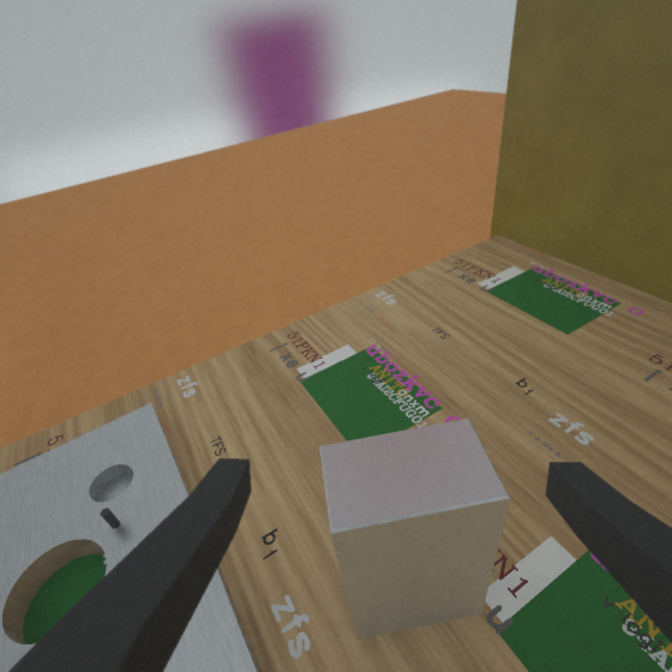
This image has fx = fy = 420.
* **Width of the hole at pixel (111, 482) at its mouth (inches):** 1.1
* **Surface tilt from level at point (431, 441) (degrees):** 0
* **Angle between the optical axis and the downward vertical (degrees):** 52
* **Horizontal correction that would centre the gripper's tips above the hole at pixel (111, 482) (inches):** 8.2
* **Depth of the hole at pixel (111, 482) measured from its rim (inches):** 0.4
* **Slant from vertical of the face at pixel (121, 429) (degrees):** 90
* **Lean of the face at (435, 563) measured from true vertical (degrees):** 0
